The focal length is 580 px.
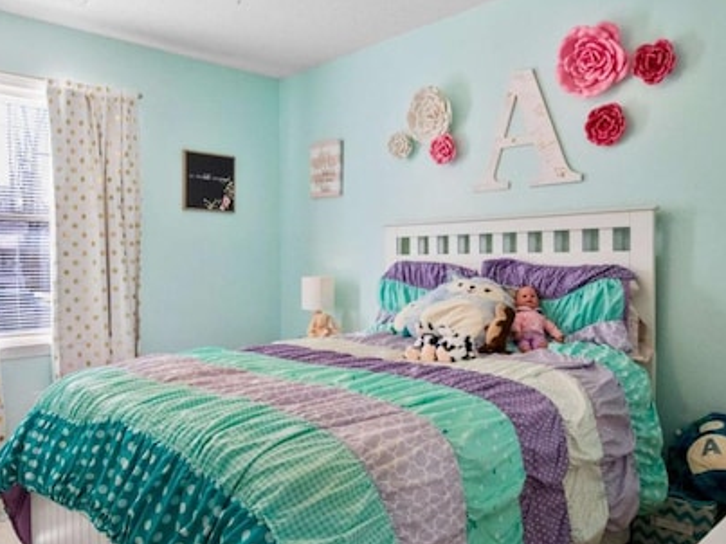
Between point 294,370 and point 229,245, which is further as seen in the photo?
point 229,245

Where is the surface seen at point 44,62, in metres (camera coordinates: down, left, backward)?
(-1.20, 1.82, -3.25)

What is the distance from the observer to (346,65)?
3.95m

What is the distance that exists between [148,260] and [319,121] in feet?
5.02

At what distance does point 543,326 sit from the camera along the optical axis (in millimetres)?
2549

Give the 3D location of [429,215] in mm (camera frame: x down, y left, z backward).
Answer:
(-340, -395, -3503)

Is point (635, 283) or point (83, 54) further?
point (83, 54)

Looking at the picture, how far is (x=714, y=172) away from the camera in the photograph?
2.46 meters

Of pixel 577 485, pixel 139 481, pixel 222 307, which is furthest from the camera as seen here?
pixel 222 307

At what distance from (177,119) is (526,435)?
311 centimetres

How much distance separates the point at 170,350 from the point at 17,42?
2016 millimetres

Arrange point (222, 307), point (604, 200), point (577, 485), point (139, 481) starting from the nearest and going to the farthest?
point (139, 481) < point (577, 485) < point (604, 200) < point (222, 307)

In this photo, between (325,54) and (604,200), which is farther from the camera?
(325,54)

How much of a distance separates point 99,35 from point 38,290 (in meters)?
1.58

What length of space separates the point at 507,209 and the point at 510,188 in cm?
12

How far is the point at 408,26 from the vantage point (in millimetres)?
3481

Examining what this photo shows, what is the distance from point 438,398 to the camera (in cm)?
172

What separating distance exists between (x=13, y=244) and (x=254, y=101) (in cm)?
193

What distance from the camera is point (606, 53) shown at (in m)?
2.69

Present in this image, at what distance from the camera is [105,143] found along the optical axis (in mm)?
3423

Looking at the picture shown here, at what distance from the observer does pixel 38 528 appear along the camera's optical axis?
204cm

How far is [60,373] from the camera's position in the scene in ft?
10.6

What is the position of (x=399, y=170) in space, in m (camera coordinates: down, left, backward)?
(-0.64, -0.22, -3.67)
